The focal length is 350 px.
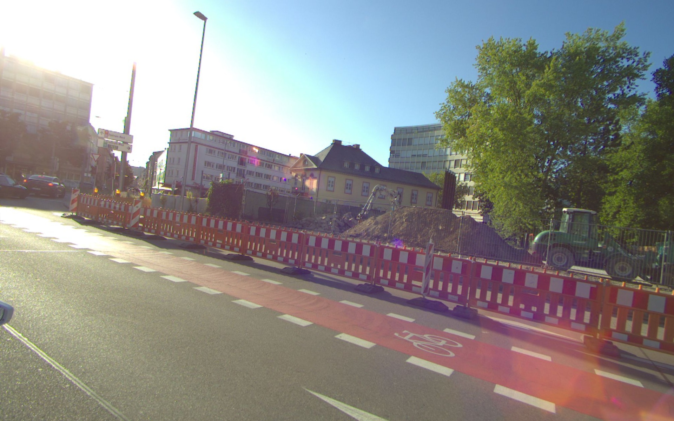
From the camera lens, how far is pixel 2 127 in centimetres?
5349

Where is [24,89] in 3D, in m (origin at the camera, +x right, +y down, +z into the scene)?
(-53.33, -21.38, 58.87)

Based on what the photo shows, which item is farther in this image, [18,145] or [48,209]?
[18,145]

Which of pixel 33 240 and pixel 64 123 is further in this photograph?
pixel 64 123

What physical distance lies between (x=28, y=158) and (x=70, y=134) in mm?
7586

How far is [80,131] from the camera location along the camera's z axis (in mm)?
61436

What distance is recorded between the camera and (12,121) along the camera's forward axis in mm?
53930

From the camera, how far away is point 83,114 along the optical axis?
2578 inches

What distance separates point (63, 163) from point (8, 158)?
26.3ft

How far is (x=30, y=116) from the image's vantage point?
59756 mm

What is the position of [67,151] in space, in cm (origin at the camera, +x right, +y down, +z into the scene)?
(-4601, -1124, 5887)

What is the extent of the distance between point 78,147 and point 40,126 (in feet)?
29.8

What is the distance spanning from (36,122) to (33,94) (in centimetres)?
676

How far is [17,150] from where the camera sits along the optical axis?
183 ft

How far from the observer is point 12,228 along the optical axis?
10350mm

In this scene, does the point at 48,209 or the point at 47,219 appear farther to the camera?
the point at 48,209

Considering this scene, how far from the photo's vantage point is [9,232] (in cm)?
960

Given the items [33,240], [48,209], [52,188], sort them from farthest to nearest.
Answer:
[52,188]
[48,209]
[33,240]

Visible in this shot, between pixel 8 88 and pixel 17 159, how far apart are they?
36.9 ft

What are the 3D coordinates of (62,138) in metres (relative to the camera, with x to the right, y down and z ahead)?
(-46.72, -13.23, 58.58)

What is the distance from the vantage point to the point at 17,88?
191 ft

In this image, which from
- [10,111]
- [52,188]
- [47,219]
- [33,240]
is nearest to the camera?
[33,240]

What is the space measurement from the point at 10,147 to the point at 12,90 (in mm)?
11224
